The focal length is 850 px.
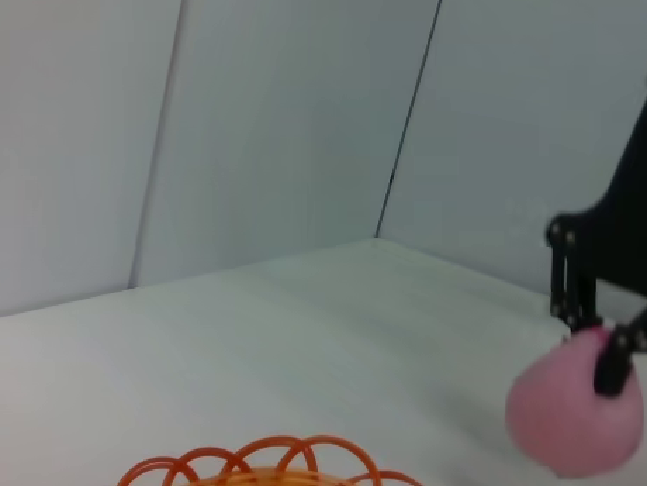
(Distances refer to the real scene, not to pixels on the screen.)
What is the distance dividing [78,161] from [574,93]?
482 mm

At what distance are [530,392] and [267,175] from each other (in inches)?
14.16

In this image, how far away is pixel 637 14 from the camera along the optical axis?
772mm

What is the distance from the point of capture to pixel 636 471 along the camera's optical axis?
0.524 m

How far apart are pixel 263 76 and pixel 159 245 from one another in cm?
15.3

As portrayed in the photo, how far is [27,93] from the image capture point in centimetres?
47.8

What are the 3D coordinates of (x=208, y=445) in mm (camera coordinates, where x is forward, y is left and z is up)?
(433, 58, -103)

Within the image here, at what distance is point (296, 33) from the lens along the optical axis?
66.9 centimetres

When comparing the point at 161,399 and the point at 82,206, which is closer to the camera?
the point at 161,399

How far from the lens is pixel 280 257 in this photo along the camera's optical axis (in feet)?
2.511

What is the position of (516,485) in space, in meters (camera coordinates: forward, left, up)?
(0.471, -0.103, -0.129)

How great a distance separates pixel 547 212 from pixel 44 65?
51.6 cm

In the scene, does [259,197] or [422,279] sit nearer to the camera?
[259,197]

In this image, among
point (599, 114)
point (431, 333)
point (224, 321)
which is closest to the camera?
point (224, 321)

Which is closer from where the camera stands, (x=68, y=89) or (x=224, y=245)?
(x=68, y=89)

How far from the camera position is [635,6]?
0.773 m

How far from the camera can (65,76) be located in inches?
19.51

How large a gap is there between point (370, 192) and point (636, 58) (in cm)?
26.8

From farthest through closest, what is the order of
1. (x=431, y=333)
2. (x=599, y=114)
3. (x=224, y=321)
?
(x=599, y=114) > (x=431, y=333) > (x=224, y=321)

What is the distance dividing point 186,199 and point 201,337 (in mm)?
117

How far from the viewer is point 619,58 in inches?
30.87

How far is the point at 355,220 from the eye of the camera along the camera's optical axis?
2.824ft

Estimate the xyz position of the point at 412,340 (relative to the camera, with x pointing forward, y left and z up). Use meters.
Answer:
(0.646, -0.066, -0.072)
